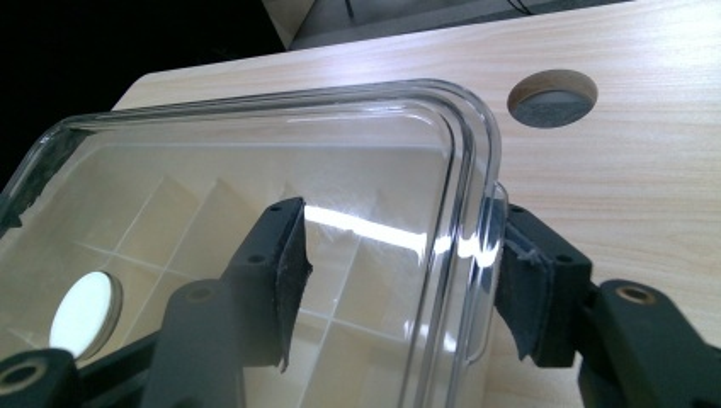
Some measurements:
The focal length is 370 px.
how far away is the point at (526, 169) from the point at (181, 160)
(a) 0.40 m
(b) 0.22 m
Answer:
(b)
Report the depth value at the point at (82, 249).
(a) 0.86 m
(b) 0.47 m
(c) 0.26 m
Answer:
(c)
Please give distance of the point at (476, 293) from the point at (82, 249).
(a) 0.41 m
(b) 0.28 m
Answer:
(b)
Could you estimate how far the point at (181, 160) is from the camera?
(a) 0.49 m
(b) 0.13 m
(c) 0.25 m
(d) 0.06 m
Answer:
(c)
